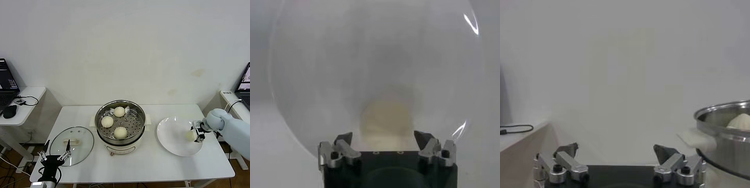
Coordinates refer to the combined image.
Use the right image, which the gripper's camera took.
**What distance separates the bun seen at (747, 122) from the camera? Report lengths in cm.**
44.0 cm.

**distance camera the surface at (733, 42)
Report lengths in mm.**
663 mm.

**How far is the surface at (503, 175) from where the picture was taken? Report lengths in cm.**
73.0 cm.

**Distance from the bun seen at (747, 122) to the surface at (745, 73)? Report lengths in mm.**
289 mm.

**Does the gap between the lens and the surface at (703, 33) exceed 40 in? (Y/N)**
N.

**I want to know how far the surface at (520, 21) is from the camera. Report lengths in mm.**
687 mm.

